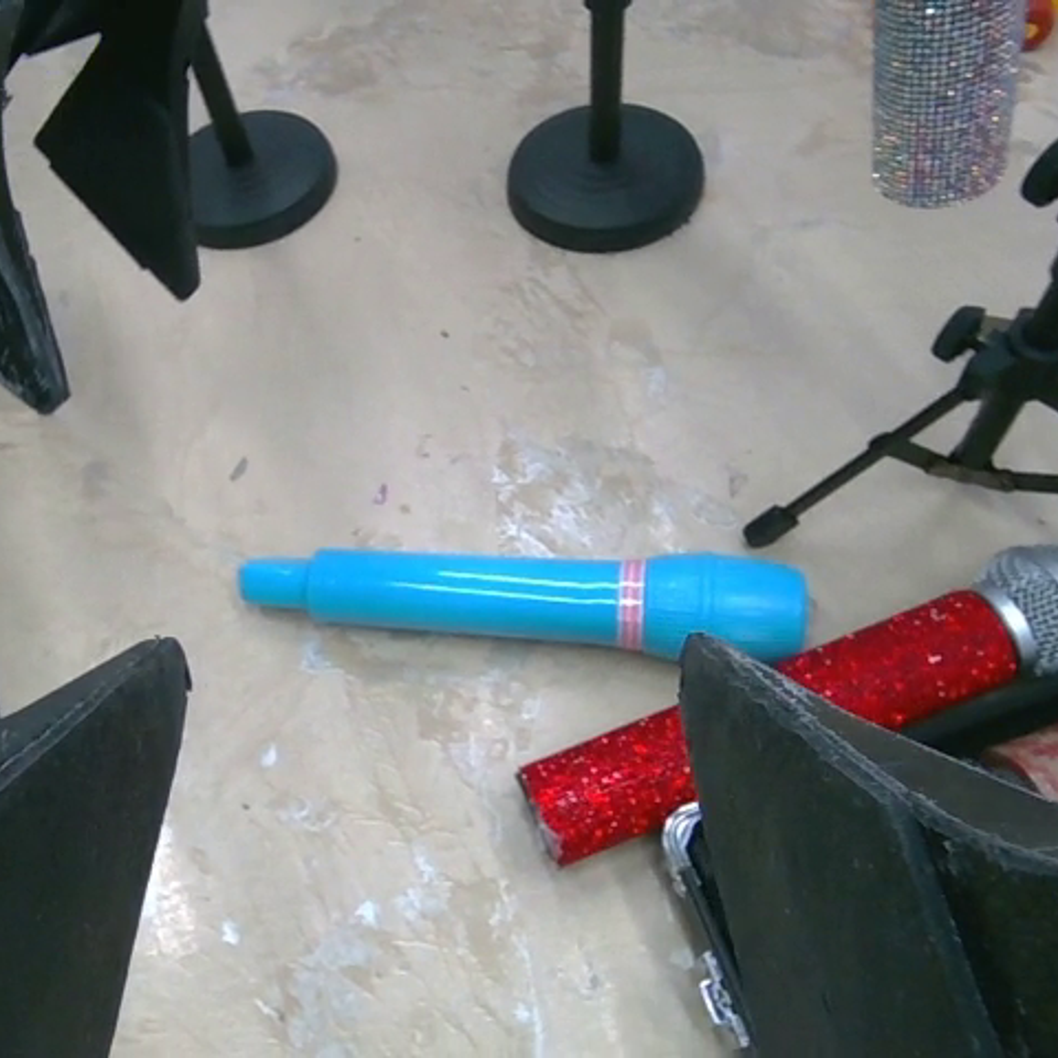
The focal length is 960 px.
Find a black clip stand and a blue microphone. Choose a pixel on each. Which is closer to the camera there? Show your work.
Black clip stand: pixel (607, 159), depth ≈ 52.4 cm
Blue microphone: pixel (633, 605), depth ≈ 37.0 cm
Compare the depths: 37.0 < 52.4
Closer: blue microphone
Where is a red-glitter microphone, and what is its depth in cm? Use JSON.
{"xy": [1030, 622], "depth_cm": 34.1}
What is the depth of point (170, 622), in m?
0.44
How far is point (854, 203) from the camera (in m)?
0.51
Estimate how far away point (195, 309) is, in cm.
53.7
